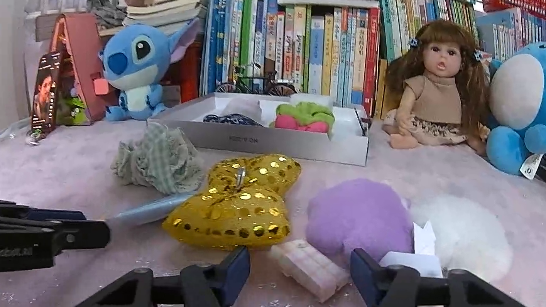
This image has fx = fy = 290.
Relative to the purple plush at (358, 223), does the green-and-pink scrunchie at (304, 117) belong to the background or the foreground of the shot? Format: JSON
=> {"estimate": "the background"}
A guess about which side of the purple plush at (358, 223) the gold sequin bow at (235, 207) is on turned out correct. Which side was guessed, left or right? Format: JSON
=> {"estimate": "left"}
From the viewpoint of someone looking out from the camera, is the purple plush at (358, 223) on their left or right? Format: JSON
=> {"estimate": "right"}
